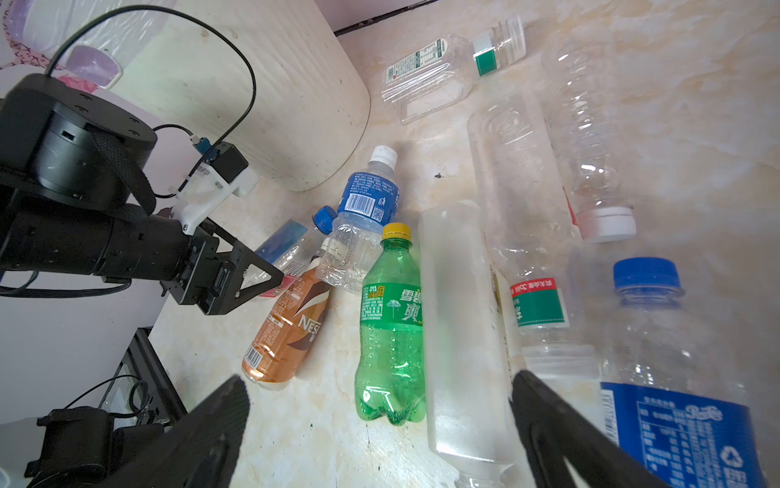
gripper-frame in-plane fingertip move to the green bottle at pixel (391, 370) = right 1.2 centimetres, down 10.0 centimetres
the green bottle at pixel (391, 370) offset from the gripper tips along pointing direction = 8.4 centimetres
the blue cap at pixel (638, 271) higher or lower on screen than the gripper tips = higher
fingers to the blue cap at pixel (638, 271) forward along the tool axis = 7.8 centimetres
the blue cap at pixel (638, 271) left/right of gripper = right
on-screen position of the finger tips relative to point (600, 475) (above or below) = above
